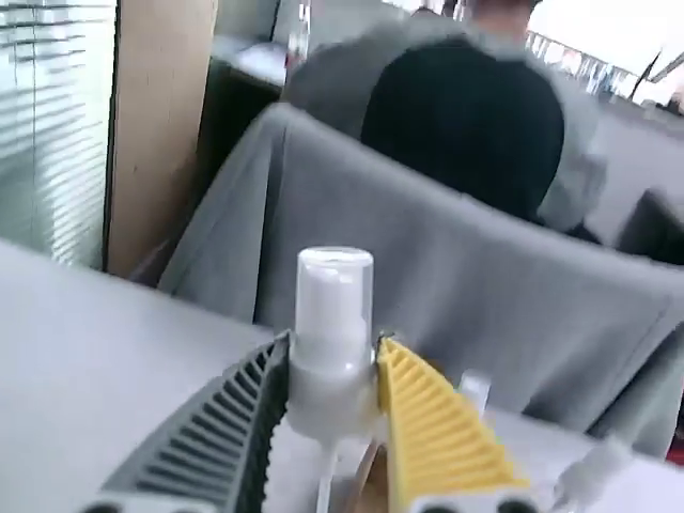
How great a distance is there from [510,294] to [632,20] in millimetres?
1862

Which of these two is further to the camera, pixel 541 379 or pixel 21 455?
pixel 541 379

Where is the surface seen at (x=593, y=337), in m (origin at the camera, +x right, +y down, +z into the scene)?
(0.234, 0.073, 0.452)

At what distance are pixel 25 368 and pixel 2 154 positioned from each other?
418 mm

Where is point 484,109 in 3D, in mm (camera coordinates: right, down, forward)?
(185, -194, 630)

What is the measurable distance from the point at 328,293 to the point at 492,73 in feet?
1.993

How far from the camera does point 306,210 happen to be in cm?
43.9

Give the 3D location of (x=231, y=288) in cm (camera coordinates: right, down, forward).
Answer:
(-11.4, 3.0, 49.5)

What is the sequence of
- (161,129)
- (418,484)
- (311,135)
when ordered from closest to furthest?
(418,484), (311,135), (161,129)

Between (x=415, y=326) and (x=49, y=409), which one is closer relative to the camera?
(x=49, y=409)

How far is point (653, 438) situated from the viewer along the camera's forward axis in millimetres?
503

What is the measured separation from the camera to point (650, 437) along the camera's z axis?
502 mm

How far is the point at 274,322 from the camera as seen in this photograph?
1.650ft

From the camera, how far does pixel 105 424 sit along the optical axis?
1.220 feet

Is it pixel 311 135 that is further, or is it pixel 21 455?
pixel 311 135

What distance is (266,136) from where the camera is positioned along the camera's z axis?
43.1 centimetres

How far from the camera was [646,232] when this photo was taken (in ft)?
6.604

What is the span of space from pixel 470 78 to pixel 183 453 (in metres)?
0.640

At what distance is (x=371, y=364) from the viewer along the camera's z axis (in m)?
0.121

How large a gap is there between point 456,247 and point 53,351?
1.179ft

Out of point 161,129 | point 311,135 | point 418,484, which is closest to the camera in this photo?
point 418,484

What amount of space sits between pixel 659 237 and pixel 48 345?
2187mm

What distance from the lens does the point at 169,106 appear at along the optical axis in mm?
1003
